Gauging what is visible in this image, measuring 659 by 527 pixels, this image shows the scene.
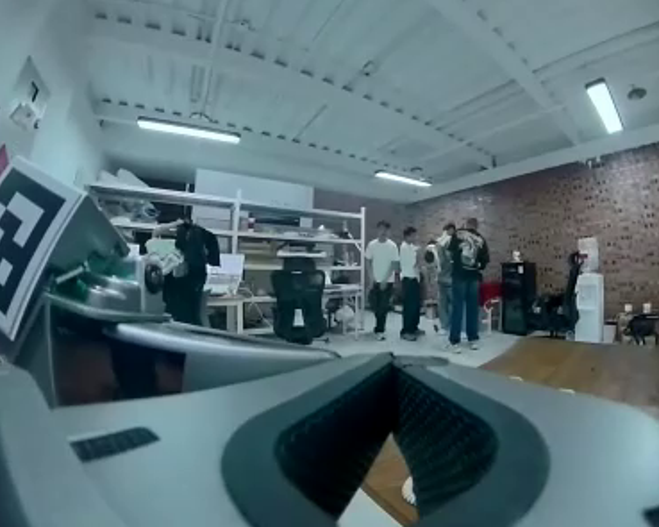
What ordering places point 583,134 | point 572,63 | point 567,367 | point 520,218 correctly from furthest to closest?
point 520,218
point 583,134
point 572,63
point 567,367

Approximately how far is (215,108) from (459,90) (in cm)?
288.4

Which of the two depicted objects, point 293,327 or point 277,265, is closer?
point 293,327

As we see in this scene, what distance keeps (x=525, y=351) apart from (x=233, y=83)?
3.283 m

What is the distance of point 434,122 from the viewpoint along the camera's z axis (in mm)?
2908

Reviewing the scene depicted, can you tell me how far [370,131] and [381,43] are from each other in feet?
5.267

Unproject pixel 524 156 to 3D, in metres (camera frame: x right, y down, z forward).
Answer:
(3.095, -1.691, 3.371)

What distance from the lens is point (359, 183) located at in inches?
188.66

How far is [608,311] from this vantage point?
2.256 metres

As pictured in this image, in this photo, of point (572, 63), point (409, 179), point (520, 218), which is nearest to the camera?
point (572, 63)

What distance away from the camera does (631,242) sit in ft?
6.441

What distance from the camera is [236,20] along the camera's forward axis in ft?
5.301

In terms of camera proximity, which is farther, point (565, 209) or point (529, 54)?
point (565, 209)

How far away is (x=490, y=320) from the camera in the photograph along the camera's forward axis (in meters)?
3.285

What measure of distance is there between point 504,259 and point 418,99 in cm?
277.6

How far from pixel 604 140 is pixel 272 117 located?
4412mm

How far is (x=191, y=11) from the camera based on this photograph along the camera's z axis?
4.933ft

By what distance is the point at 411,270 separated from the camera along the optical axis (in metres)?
3.289

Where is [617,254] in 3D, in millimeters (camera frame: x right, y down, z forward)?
(3434, 30, 2135)

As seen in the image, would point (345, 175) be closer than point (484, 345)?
No

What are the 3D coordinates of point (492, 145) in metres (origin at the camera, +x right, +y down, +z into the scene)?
(2.406, -1.760, 3.304)

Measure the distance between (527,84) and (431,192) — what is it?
322.6 cm

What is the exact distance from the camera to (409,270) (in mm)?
3293
